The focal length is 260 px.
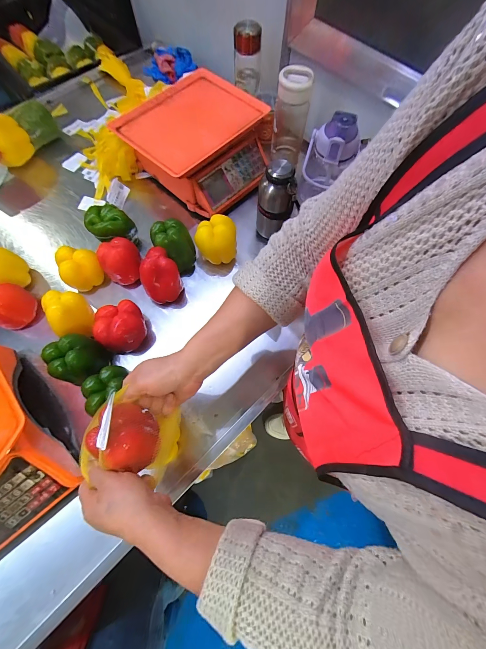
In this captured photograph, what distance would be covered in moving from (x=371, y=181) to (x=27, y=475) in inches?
22.73

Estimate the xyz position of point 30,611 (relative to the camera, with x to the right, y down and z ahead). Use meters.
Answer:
(-0.309, 0.416, 0.379)

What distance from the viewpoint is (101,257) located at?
535mm

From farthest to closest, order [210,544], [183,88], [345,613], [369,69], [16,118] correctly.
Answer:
[16,118], [183,88], [369,69], [210,544], [345,613]

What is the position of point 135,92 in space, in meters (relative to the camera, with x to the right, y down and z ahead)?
(-0.335, -0.722, 0.815)

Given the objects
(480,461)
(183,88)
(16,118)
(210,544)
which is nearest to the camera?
(480,461)

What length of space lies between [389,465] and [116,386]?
1.230ft

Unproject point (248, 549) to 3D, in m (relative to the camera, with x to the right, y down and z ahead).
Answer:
(0.006, 0.223, 0.259)

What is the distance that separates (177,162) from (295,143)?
352 millimetres

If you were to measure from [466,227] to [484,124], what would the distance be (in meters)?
0.05

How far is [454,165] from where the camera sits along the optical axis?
0.15m

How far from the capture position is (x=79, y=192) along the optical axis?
0.70 metres

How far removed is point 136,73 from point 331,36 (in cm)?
70.8

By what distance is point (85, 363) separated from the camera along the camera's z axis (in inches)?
17.61

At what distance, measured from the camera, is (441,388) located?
0.16 meters

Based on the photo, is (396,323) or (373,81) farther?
(373,81)

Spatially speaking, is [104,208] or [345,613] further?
[104,208]

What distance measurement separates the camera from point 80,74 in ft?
2.96

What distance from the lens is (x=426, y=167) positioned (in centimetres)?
16.8

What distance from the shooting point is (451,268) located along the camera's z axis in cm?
15.7

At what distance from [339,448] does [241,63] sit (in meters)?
0.97

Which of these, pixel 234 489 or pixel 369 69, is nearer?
pixel 369 69

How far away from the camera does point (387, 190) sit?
0.666 ft
